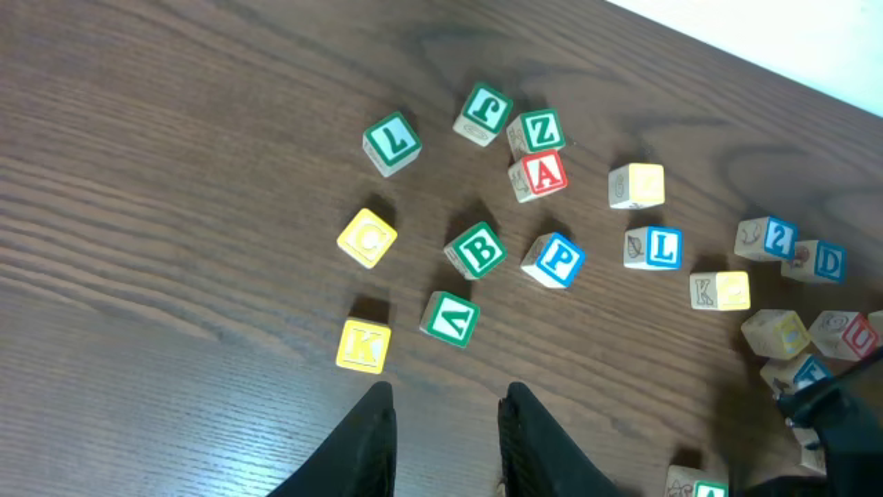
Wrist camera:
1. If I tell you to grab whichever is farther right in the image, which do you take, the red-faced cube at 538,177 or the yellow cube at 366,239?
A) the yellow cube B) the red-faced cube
B
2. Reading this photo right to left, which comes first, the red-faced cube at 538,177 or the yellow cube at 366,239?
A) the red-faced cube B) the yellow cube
A
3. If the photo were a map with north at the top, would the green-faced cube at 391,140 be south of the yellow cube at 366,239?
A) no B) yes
A
